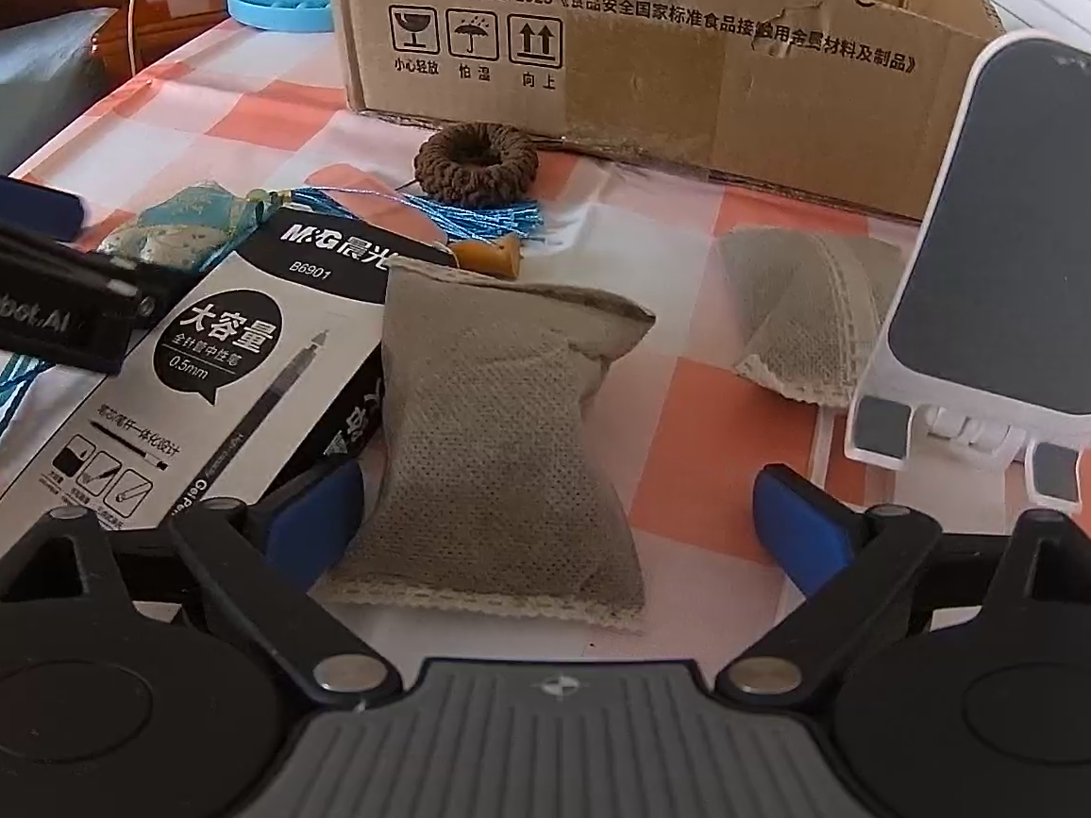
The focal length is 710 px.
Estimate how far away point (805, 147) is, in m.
0.231
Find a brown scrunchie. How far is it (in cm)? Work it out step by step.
Position in the image: (477, 166)
Edges: (412, 165), (538, 165)
Size in pixels = 538 - 412 = 126 px
Real size ≈ 4.4 cm
Distance from the camera = focal length × real size / size in pixels = 710 × 4.4 / 126 = 24.8 cm
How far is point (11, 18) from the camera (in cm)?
65.3
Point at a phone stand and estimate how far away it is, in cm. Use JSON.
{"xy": [1057, 246], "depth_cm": 10.8}
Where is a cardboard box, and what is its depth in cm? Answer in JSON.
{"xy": [651, 58], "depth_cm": 22.8}
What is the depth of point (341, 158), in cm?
26.5
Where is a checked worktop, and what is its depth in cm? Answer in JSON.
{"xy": [708, 444], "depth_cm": 17.1}
